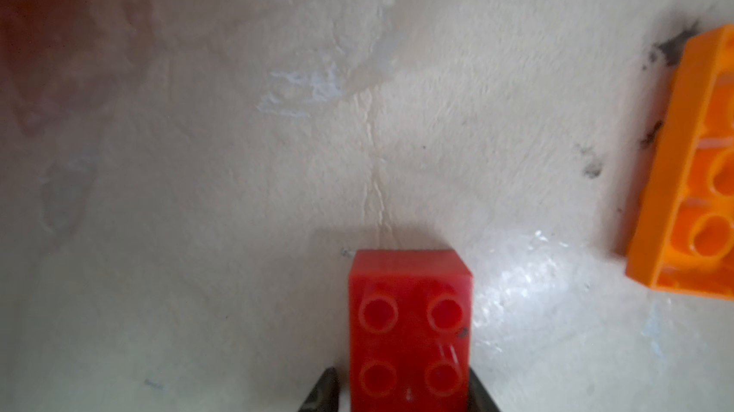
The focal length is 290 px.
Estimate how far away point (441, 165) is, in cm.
8.6
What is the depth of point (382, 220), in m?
0.088
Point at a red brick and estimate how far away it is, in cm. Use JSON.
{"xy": [408, 317], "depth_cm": 6.9}
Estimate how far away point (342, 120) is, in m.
0.084
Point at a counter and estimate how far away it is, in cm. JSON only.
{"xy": [178, 232], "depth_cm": 8.8}
